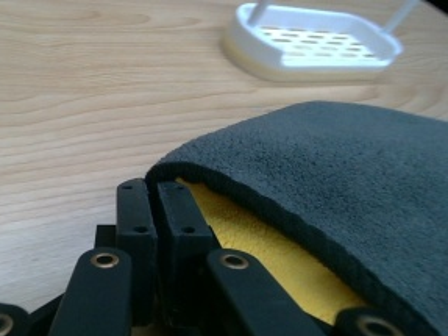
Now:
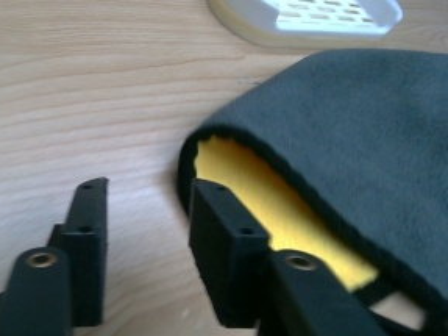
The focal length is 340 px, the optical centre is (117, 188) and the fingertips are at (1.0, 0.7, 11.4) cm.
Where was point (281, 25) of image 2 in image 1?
[288, 63]
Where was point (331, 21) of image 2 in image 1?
[334, 57]
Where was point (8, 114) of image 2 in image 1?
[65, 138]
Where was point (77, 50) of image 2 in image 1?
[115, 90]
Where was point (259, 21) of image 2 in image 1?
[267, 60]
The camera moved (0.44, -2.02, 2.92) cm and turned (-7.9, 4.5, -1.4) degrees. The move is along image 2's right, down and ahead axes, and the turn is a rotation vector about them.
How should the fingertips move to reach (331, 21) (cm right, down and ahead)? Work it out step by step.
In image 1: (334, 57)
Lens distortion: small
Without the rotation = (334, 57) rotated by (7.9, -4.5, 1.4) degrees = (314, 13)
Disparity in x = 314 - 331 = -17 px
Pixels from centre = 314 - 117 = 197 px
Depth = (focal length * move right - pixels from centre * move ahead) / disparity = (340 * 0.44 - 197 * 2.92) / (-17) = (149.6 - 575.24) / (-17) = -425.64 / (-17) = 25.0 cm
Right of the camera ~ 15.9 cm
Down from the camera ~ -12.4 cm
Offset = (right, down, depth) - fingertips = (15.9, -12.4, 25.0) - (1.0, 0.7, 11.4) = (14.9, -13.1, 13.6) cm
If I closed now, would that point be between the fingertips? no
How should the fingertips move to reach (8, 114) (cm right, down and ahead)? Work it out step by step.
In image 1: (65, 138)
Lens distortion: small
Without the rotation = (65, 138) rotated by (7.9, -4.5, 1.4) degrees = (37, 86)
Disparity in x = 37 - 8 = 29 px
Pixels from centre = 37 - 117 = -80 px
Depth = (focal length * move right - pixels from centre * move ahead) / disparity = (340 * 0.44 - (-80) * 2.92) / 29 = (149.6 - (-233.6)) / 29 = 383.2 / 29 = 13.2 cm
Right of the camera = (x - centre x) * depth / focal length = (8 - 117) * 13.2 / 340 = -4.2 cm
Down from the camera = (y - centre y) * depth / focal length = (114 - 188) * 13.2 / 340 = -2.9 cm
Offset = (right, down, depth) - fingertips = (-4.2, -2.9, 13.2) - (1.0, 0.7, 11.4) = (-5.2, -3.6, 1.8) cm
If I closed now, would that point be between the fingertips? no
